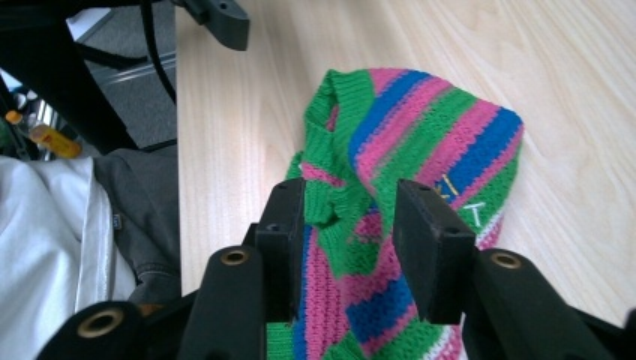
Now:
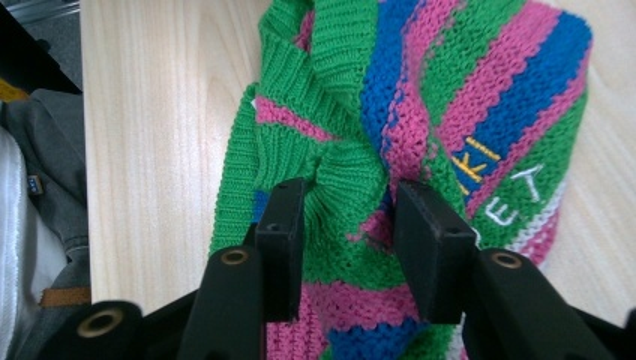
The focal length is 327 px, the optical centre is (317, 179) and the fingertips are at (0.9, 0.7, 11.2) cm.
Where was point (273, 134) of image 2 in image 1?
[313, 186]
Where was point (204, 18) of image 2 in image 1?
[264, 105]
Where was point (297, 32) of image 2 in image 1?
[328, 117]
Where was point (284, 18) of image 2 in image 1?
[320, 109]
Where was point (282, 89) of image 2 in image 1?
[318, 157]
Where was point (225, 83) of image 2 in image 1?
[278, 149]
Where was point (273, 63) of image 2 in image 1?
[313, 141]
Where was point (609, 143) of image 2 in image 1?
[545, 193]
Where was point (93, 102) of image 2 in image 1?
[185, 160]
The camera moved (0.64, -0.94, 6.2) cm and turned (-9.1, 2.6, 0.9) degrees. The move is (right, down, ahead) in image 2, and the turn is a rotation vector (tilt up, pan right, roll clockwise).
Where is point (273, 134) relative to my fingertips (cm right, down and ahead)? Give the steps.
Same point in image 1: (313, 186)
Lens distortion: small
Without the rotation = (313, 186) rotated by (9.1, -2.6, -0.9) degrees = (298, 134)
Parallax in x = 298 − 273 = 25 px
Pixels from centre = 298 − 317 = -19 px
Depth = (focal length × move right − pixels from centre × move ahead) / parallax = (327 × 0.64 − (-19) × 6.2) / 25 = (209.28 − (-117.8)) / 25 = 327.08 / 25 = 13.1 cm
Right of the camera = (x − centre x) × depth / focal length = (273 − 317) × 13.1 / 327 = -1.8 cm
Down from the camera = (y − centre y) × depth / focal length = (134 − 179) × 13.1 / 327 = -1.8 cm
Offset = (right, down, depth) − fingertips = (-1.8, -1.8, 13.1) − (0.9, 0.7, 11.2) = (-2.7, -2.5, 1.9) cm
Would closing now pinch that exact spot? no
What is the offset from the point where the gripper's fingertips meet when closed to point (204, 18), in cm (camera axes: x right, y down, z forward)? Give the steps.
Same point in image 1: (264, 105)
Lens distortion: small
Without the rotation = (264, 105) rotated by (9.1, -2.6, -0.9) degrees = (244, 48)
Parallax in x = 244 − 204 = 40 px
Pixels from centre = 244 − 317 = -73 px
Depth = (focal length × move right − pixels from centre × move ahead) / parallax = (327 × 0.64 − (-73) × 6.2) / 40 = (209.28 − (-452.6)) / 40 = 661.88 / 40 = 16.5 cm
Right of the camera = (x − centre x) × depth / focal length = (204 − 317) × 16.5 / 327 = -5.7 cm
Down from the camera = (y − centre y) × depth / focal length = (18 − 179) × 16.5 / 327 = -8.1 cm
Offset = (right, down, depth) − fingertips = (-5.7, -8.1, 16.5) − (0.9, 0.7, 11.2) = (-6.6, -8.8, 5.3) cm
Would closing now pinch that exact spot? no
